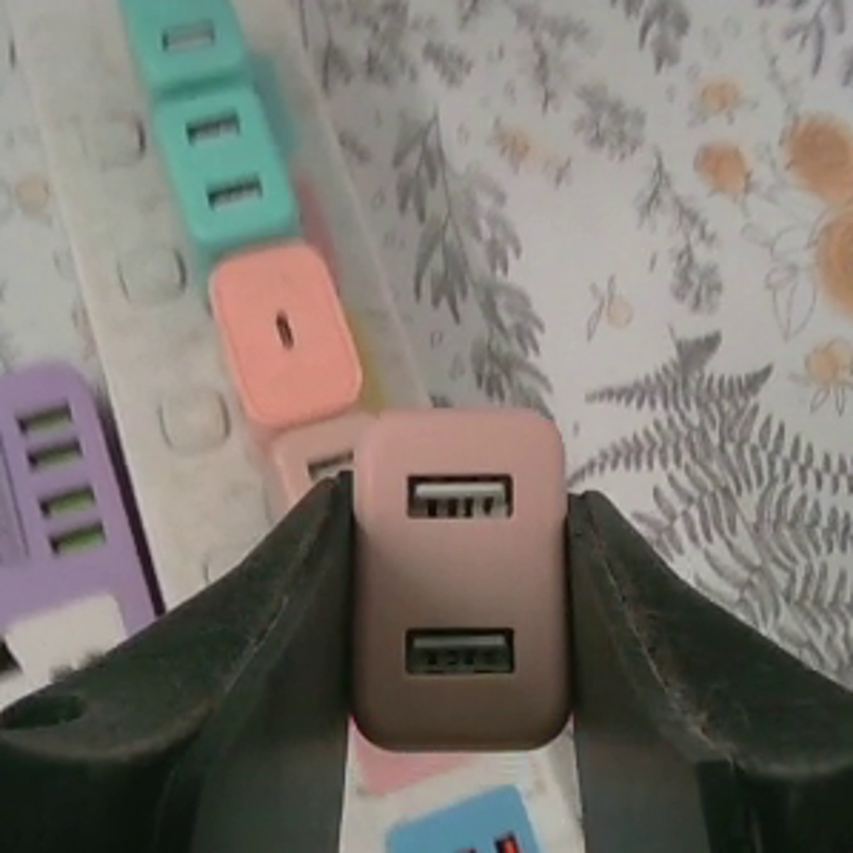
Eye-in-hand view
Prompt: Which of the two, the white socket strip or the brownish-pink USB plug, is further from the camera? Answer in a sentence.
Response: That would be the white socket strip.

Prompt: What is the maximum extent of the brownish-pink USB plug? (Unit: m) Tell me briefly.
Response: Roughly 0.039 metres.

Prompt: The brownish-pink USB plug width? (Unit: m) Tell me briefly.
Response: 0.020 metres wide.

